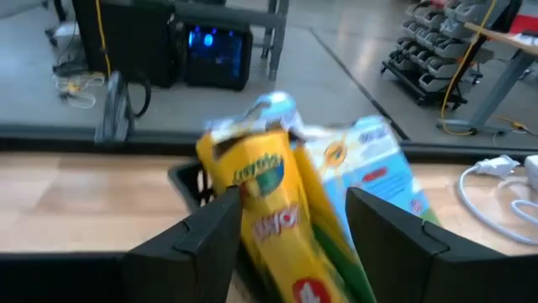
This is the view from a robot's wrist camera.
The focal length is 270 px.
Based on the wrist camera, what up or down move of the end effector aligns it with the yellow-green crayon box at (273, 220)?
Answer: Down by 0.3 cm
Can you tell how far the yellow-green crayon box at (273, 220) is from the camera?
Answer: Around 10.3 cm
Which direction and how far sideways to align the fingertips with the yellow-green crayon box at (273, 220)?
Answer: Left by 0.9 cm
